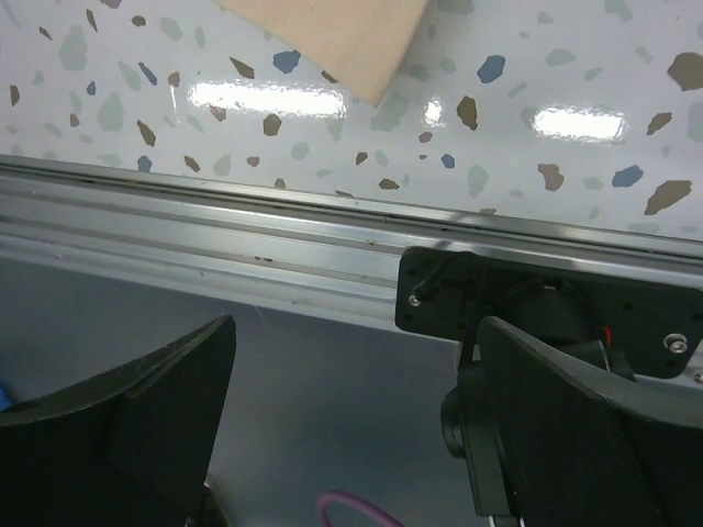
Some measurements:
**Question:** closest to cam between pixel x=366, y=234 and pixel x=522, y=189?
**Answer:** pixel x=522, y=189

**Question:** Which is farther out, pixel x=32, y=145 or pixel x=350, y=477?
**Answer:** pixel x=350, y=477

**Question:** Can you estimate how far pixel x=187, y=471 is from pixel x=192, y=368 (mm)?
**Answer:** about 25 mm

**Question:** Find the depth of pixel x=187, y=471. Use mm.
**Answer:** about 106 mm

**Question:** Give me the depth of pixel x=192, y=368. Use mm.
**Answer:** about 109 mm

